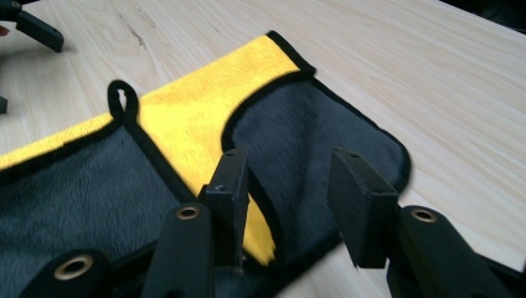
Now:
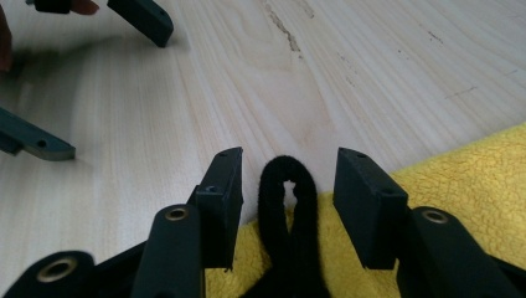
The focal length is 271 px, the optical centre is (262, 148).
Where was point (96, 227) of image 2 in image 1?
[27, 137]
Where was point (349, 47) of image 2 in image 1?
[172, 40]
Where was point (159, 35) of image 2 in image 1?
[55, 44]
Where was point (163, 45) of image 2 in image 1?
[59, 50]
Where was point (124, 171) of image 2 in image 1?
[41, 113]
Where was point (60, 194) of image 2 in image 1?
[0, 129]
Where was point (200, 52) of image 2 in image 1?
[84, 52]
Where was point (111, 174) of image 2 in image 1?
[33, 115]
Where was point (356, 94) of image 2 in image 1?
[172, 61]
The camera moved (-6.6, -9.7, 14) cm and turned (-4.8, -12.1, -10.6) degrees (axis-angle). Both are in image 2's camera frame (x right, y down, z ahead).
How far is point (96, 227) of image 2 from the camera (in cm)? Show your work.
Same point in image 1: (27, 137)
Lens distortion: small
Without the rotation = (27, 137) rotated by (4.8, 12.1, 10.6) degrees = (117, 84)
Disparity in y = 84 - 227 = -143 px
Pixels from centre = 84 - 148 = -64 px
Depth = (focal length * move down - pixels from centre * move ahead) / disparity = (271 * (-9.7) - (-64) * 14) / (-143) = (-2628.7 - (-896)) / (-143) = -1732.7 / (-143) = 12.1 cm
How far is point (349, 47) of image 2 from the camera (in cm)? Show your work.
Same point in image 1: (172, 40)
Lens distortion: small
Without the rotation = (172, 40) rotated by (4.8, 12.1, 10.6) degrees = (253, 8)
Disparity in x = 253 - 349 = -96 px
Pixels from centre = 253 - 262 = -9 px
Depth = (focal length * move right - pixels from centre * move ahead) / disparity = (271 * (-6.6) - (-9) * 14) / (-96) = (-1788.6 - (-126)) / (-96) = -1662.6 / (-96) = 17.3 cm
